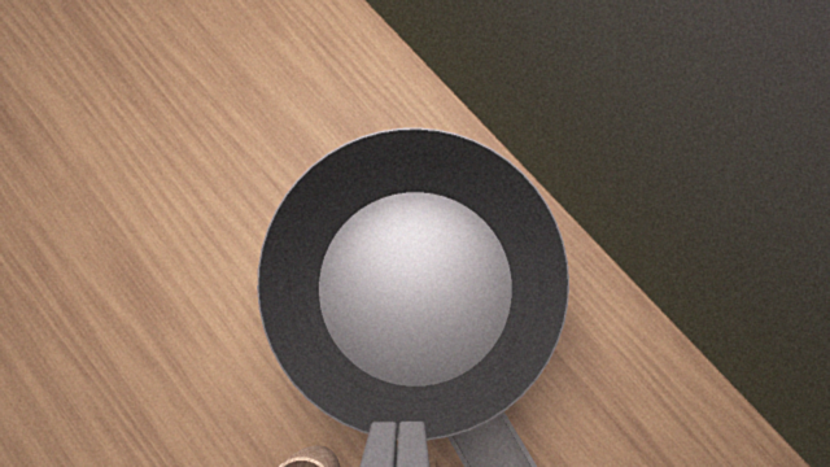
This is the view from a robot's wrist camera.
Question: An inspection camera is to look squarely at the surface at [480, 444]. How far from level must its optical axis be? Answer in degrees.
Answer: 90

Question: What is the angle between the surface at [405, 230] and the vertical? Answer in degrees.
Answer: 90

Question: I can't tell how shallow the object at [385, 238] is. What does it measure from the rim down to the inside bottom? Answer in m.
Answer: 0.13

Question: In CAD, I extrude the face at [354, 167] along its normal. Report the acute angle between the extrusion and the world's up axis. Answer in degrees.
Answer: 84

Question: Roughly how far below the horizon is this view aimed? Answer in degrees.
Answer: 80

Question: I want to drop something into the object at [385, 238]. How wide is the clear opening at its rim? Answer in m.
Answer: 0.24

